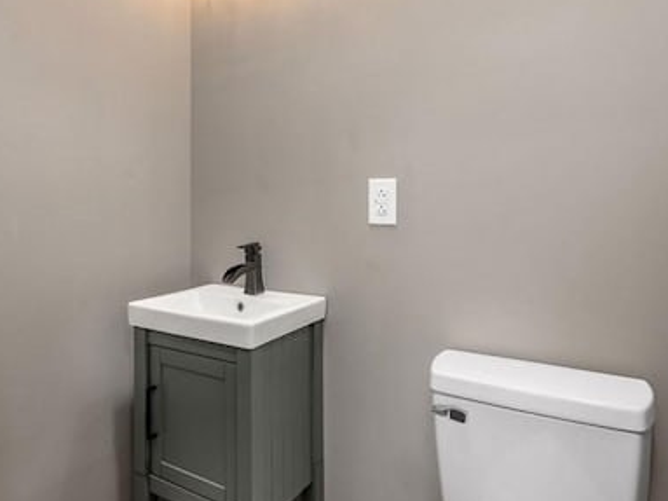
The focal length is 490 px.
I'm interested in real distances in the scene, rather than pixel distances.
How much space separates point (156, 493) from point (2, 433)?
15.5 inches

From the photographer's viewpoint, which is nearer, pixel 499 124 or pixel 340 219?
pixel 499 124

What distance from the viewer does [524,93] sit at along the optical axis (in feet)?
3.50

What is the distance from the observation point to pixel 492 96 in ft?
3.61

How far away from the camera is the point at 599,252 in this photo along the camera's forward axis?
3.37ft

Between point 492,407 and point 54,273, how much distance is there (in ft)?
3.56

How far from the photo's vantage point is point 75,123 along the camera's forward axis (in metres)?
1.26

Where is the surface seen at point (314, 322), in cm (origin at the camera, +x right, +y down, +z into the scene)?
(-5, 19, 134)

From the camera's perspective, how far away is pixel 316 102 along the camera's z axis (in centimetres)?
133

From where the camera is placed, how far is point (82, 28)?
125 centimetres

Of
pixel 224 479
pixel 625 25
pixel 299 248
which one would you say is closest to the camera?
pixel 625 25

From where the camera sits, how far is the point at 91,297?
1.35 m

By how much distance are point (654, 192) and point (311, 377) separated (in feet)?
3.04

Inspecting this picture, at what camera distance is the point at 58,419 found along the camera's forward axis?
4.26ft

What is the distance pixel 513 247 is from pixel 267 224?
2.27 feet

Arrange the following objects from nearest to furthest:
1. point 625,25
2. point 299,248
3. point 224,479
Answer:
point 625,25, point 224,479, point 299,248

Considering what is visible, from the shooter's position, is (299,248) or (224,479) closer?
(224,479)

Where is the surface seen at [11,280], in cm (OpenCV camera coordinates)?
(-76, 7, 117)

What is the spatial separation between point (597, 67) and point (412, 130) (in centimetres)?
42

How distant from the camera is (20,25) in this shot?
112 cm

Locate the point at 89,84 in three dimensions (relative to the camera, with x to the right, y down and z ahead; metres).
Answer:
(-0.65, -0.45, 1.28)

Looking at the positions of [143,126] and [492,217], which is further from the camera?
[143,126]

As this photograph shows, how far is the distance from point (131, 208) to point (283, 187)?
447 millimetres
